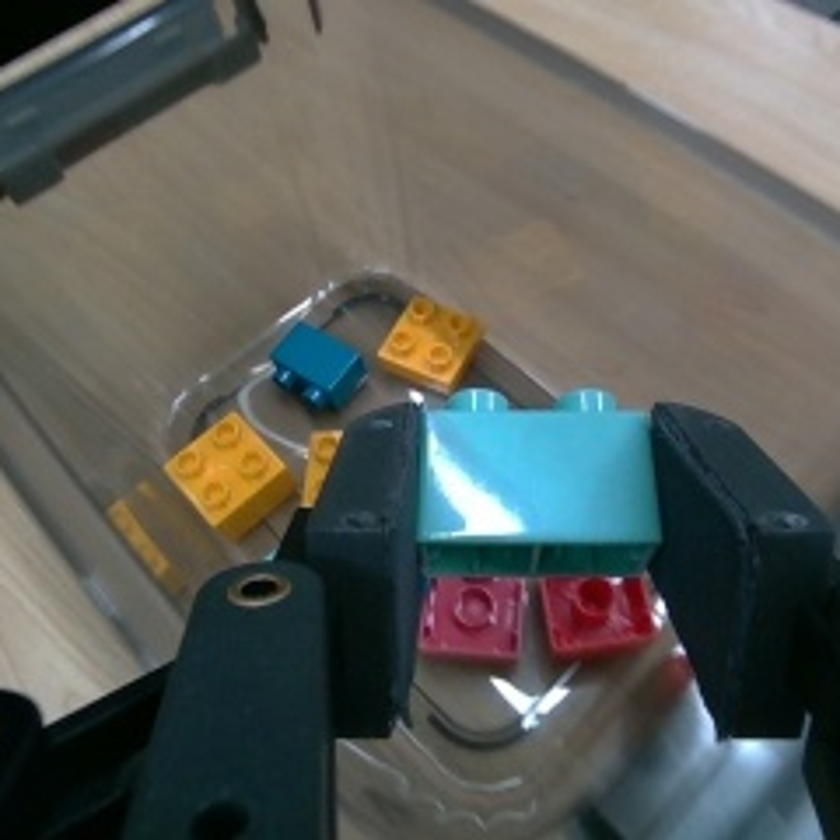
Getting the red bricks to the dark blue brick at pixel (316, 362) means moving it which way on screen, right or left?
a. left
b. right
a
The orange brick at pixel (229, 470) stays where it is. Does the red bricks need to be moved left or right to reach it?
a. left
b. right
a
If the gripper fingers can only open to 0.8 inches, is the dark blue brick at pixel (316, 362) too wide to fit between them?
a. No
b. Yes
b
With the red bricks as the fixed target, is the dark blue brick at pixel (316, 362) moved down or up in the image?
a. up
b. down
b
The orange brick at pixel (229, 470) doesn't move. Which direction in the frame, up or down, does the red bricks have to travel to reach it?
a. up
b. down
a
